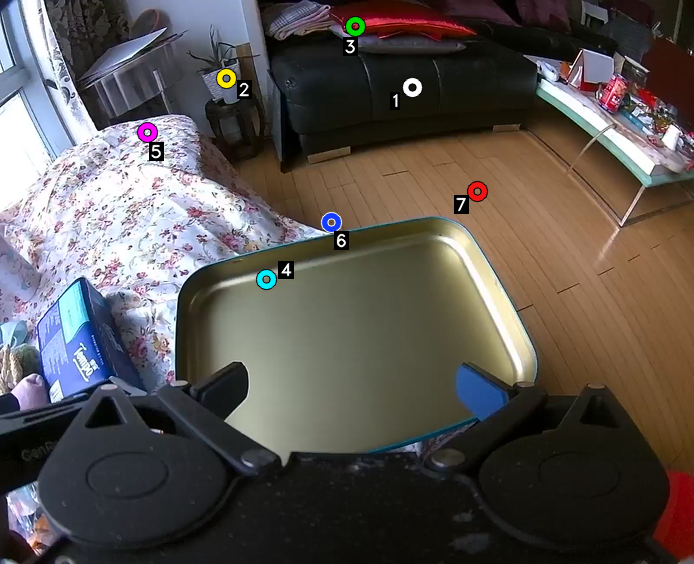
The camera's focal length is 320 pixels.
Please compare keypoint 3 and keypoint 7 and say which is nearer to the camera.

Of keypoint 7 and keypoint 3, the one nearer the lens is keypoint 3.

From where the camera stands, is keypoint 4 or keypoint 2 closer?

Comparing keypoint 4 with keypoint 2, the nearer to the camera is keypoint 4.

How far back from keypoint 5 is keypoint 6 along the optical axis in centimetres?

How much farther keypoint 6 is than keypoint 5 from the camera: 32 cm.

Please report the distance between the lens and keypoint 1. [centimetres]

The range from the camera to keypoint 1 is 86 cm.

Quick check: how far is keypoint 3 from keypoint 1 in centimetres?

Straight-line distance, keypoint 3 to keypoint 1: 27 cm.

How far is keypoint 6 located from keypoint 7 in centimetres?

The vector from keypoint 6 to keypoint 7 has a length of 46 cm.

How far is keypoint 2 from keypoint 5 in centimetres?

Taking depth into account, keypoint 2 and keypoint 5 are 44 cm apart.

